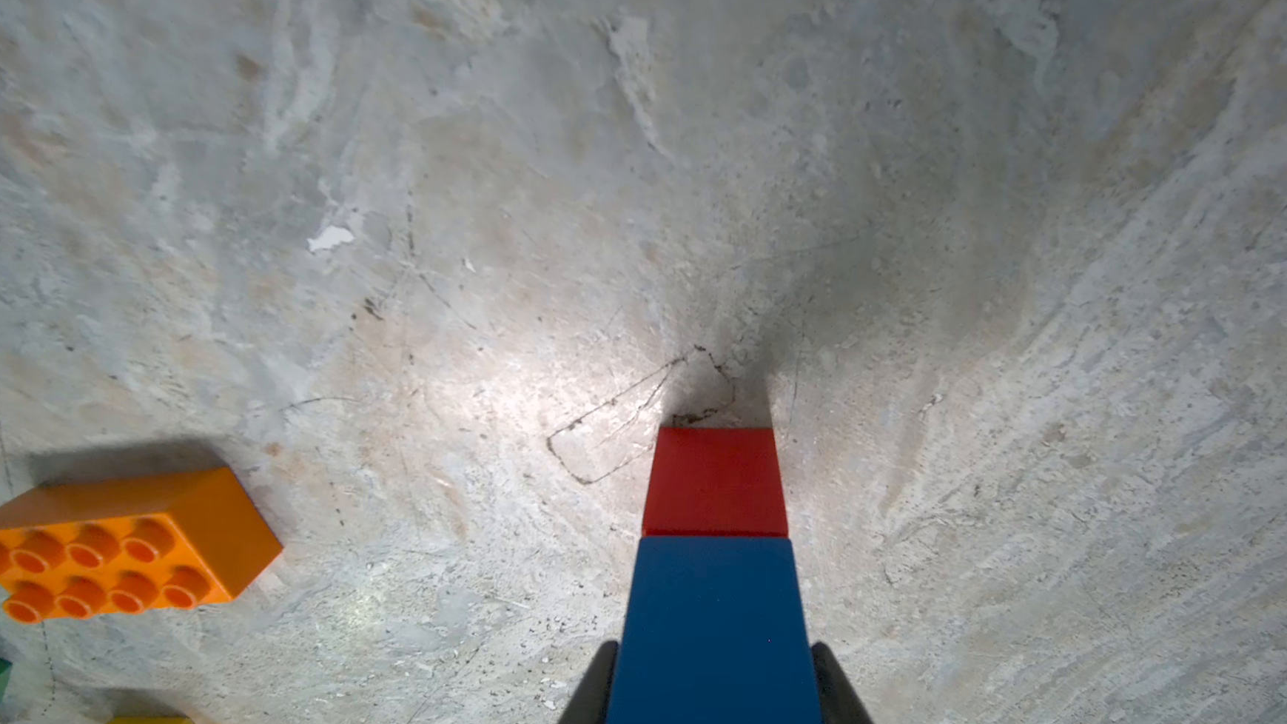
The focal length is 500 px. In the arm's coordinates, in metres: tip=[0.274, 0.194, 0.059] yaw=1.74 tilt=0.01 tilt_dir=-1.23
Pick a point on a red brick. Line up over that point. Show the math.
Red brick: pixel (713, 480)
Spot straight below the gripper: (711, 673)
Offset right in the picture ≈ 0.001 m
Offset up in the picture ≈ 0.016 m
Picture right, in the arm's axes = (cos(yaw), sin(yaw)) = (cos(1.74), sin(1.74)) = (-0.168, 0.986)
Picture up, in the arm's axes = (-sin(yaw), cos(yaw)) = (-0.986, -0.168)
Move = offset right × picture right + offset up × picture up = 0.001 × (-0.168, 0.986) + 0.016 × (-0.986, -0.168) = (-0.016, -0.002) m
Goal = tip + move = (0.274, 0.194) + (-0.016, -0.002) = (0.258, 0.192) m
Distance to move = √((-0.016)² + (-0.002)²) = 0.016 m
Lined up before moving (within 0.02 m)? 0.016 < 0.02, so yes
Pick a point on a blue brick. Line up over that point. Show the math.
Blue brick: pixel (711, 602)
Spot straight below the gripper: (711, 673)
Offset right in the picture ≈ 0.000 m
Offset up in the picture ≈ 0.016 m
Picture right, in the arm's axes = (cos(yaw), sin(yaw)) = (cos(1.74), sin(1.74)) = (-0.168, 0.986)
Picture up, in the arm's axes = (-sin(yaw), cos(yaw)) = (-0.986, -0.168)
Move = offset right × picture right + offset up × picture up = 0.000 × (-0.168, 0.986) + 0.016 × (-0.986, -0.168) = (-0.016, -0.003) m
Goal = tip + move = (0.274, 0.194) + (-0.016, -0.003) = (0.258, 0.191) m
Distance to move = √((-0.016)² + (-0.003)²) = 0.016 m
Lined up before moving (within 0.02 m)? 0.016 < 0.02, so yes
